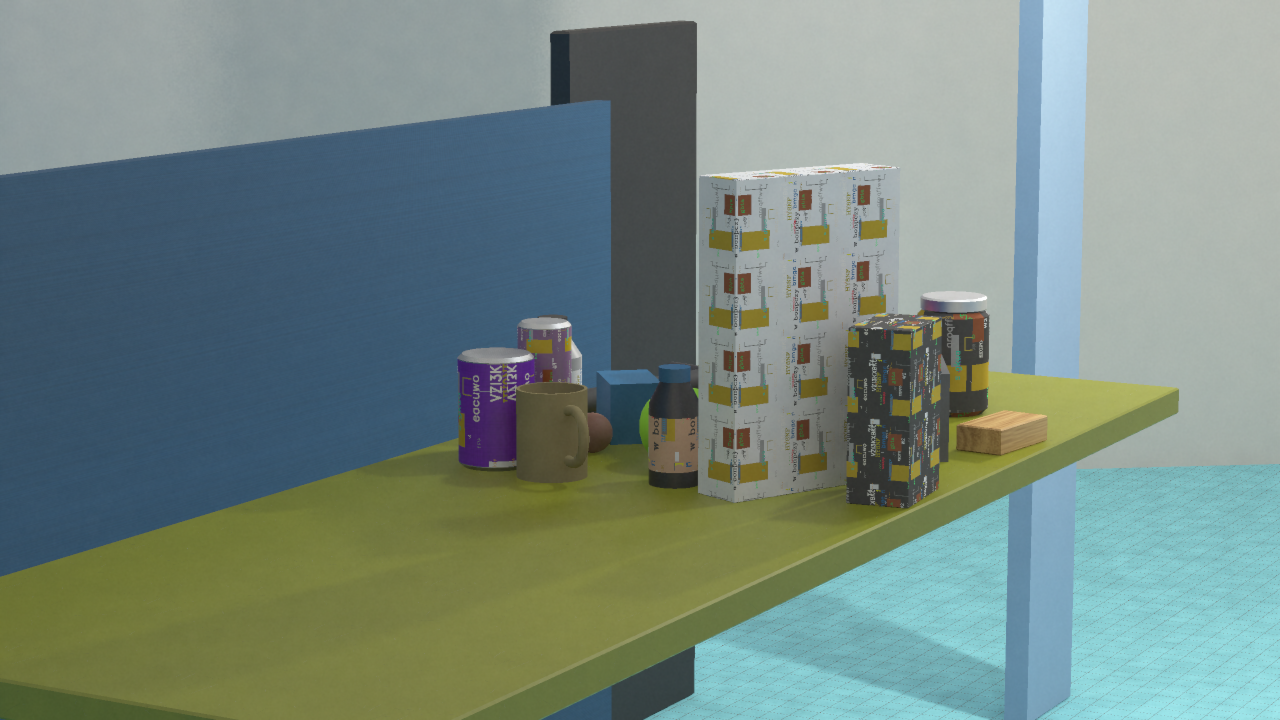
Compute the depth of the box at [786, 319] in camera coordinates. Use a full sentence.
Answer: The distance from the camera to the box at [786, 319] comes out to 2.61 meters.
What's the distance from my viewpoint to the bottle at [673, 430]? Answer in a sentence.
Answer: The bottle at [673, 430] lies at roughly 2.66 meters from the camera.
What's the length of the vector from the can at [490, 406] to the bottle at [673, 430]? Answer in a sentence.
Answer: In the real scene, the can at [490, 406] and the bottle at [673, 430] are separated by 0.19 meters, point to point.
